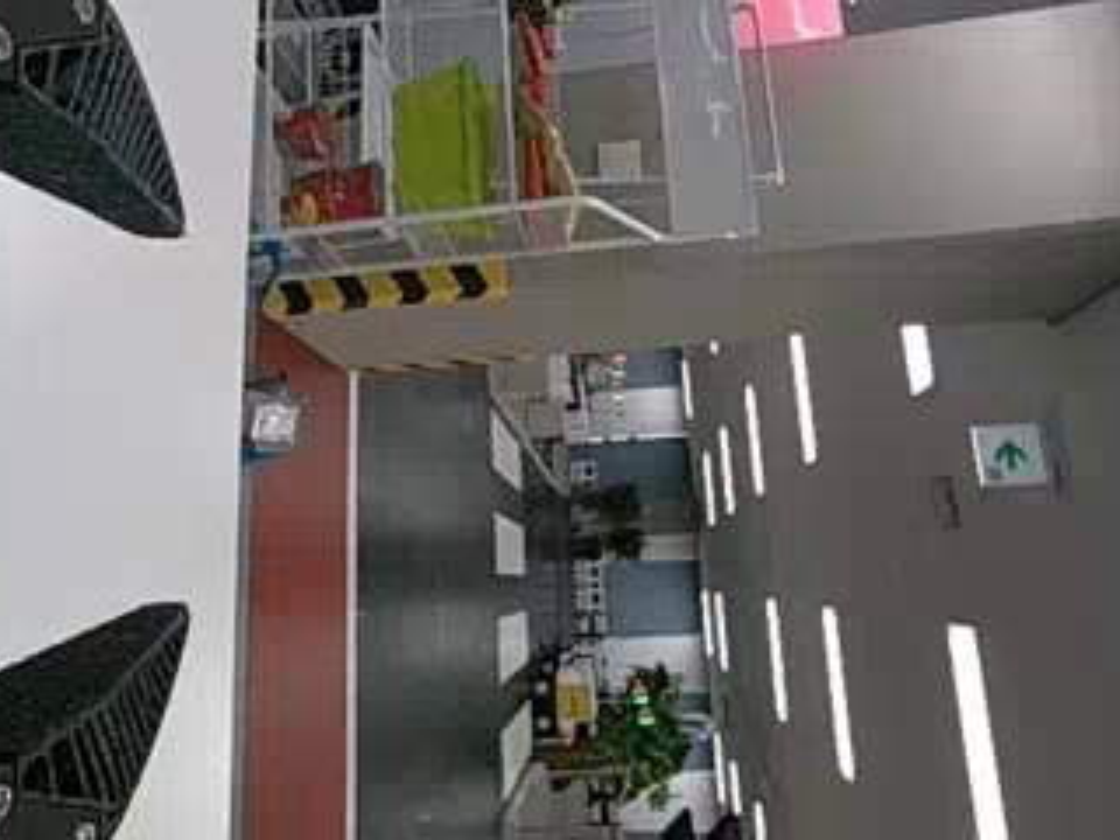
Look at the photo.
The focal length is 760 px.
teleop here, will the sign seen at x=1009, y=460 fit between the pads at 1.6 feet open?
Yes
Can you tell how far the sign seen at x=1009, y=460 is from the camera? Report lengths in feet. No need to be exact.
9 feet
